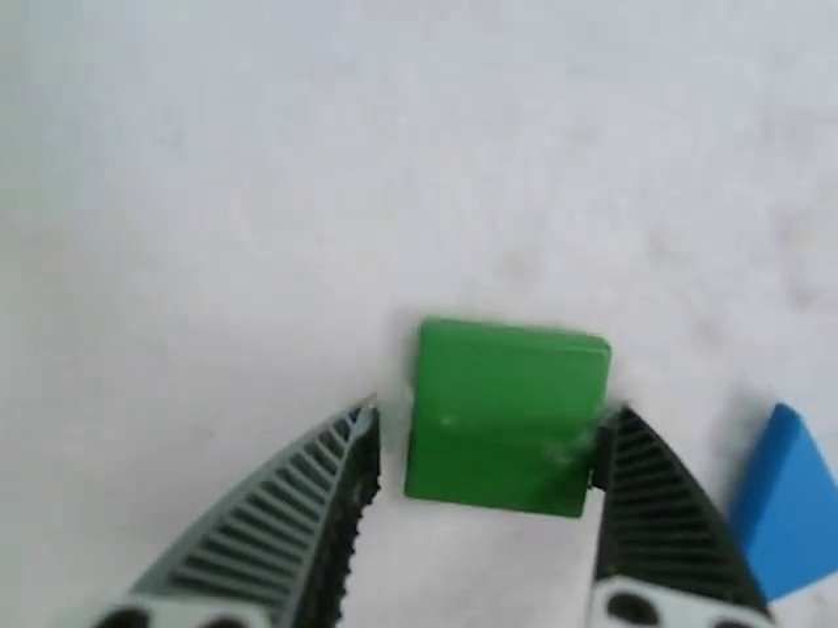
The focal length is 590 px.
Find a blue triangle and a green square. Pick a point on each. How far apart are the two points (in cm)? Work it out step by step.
Blue triangle: at (783, 513), depth ≈ 10.7 cm
Green square: at (507, 404), depth ≈ 10.8 cm
Gap across the image ≈ 5.3 cm
Depth gap = 10.8 - 10.7 = 0.1 cm
Distance = sqrt(gap across the image^2 + depth gap^2) = sqrt(5.3^2 + 0.1^2) = 5.3 cm
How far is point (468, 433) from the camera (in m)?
0.11
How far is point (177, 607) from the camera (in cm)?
7.3
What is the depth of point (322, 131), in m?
0.11
